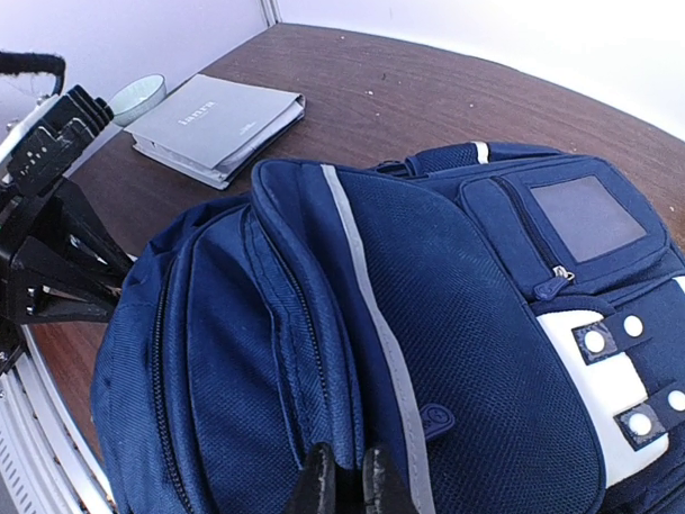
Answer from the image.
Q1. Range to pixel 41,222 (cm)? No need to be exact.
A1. 16 centimetres.

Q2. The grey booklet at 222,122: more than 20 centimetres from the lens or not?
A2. Yes.

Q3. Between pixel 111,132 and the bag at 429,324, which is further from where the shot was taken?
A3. Pixel 111,132.

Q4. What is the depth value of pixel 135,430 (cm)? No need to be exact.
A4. 10 centimetres.

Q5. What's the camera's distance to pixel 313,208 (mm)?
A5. 200 millimetres.

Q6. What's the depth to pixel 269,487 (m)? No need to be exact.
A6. 0.09 metres.

